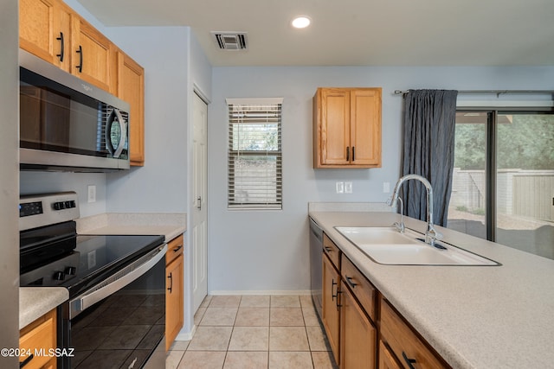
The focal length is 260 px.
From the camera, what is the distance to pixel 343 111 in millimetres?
2562

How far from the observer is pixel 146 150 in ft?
6.89

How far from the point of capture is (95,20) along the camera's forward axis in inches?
79.1

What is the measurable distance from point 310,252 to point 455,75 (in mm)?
2514

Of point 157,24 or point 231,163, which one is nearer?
point 157,24

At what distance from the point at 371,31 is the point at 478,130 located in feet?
5.80

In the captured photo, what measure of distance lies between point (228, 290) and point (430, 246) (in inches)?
84.3

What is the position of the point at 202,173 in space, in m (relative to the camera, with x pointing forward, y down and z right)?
(2.67, -0.12, -0.77)

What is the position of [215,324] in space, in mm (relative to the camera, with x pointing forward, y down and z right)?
(2297, 1238, -539)

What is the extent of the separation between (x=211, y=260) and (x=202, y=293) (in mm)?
347

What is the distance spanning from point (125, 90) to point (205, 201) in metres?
1.31

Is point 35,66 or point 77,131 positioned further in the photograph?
point 77,131

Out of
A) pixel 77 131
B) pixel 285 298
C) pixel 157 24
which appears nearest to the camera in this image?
pixel 77 131

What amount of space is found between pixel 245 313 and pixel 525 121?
11.9 ft

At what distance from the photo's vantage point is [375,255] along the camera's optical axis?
1.43 metres

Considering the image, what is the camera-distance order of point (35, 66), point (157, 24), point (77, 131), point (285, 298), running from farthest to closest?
point (285, 298), point (157, 24), point (77, 131), point (35, 66)

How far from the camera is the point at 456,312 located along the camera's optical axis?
2.36 feet

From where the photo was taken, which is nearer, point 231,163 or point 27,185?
point 27,185

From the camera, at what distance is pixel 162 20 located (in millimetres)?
2016

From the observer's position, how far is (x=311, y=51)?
8.23 ft

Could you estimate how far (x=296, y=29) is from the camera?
215 cm

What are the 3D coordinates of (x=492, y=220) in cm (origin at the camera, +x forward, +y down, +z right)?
(289, 40, 239)

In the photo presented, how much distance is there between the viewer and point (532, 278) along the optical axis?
95 cm
